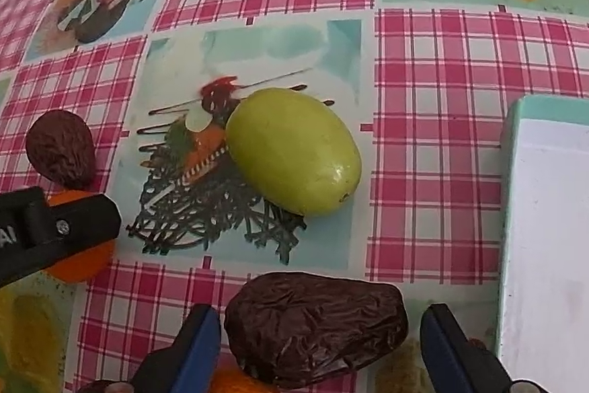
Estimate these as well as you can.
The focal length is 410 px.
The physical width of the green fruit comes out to 4.8 cm.
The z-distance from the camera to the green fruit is 12.7 cm.
